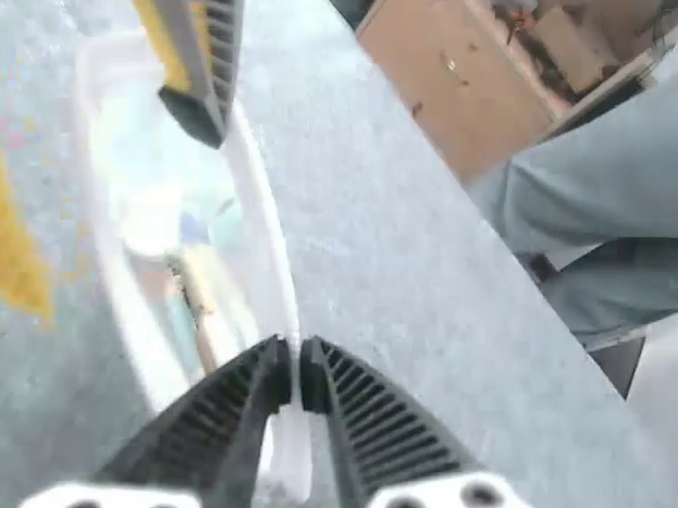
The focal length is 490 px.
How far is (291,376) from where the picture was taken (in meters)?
0.121

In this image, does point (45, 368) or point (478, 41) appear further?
point (478, 41)

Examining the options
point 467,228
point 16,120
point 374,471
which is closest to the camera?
point 374,471

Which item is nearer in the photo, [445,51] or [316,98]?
[316,98]

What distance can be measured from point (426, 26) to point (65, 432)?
1.458 meters

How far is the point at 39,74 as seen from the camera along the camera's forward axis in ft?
0.997

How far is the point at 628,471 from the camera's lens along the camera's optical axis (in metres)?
0.455

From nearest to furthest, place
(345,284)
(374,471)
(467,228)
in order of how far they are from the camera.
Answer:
1. (374,471)
2. (345,284)
3. (467,228)

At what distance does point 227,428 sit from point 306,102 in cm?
36.2

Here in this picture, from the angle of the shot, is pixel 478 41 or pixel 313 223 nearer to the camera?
pixel 313 223

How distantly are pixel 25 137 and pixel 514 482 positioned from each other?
40.8cm

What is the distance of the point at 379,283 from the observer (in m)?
0.385

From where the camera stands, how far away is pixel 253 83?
39.2 centimetres

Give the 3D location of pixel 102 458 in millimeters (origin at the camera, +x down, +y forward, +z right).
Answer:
(102, 248, -118)

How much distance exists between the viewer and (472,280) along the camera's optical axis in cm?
44.2

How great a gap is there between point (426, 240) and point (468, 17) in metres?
1.136

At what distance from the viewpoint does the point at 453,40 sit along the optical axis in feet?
4.589

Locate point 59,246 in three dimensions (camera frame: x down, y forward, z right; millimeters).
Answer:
(-4, 274, -155)

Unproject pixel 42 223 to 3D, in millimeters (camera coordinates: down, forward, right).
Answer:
(-17, 274, -165)

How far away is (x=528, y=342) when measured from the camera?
0.450 m

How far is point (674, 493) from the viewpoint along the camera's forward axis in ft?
1.565

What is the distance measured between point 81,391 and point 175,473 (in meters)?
0.209

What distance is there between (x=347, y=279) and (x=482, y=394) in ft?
0.476
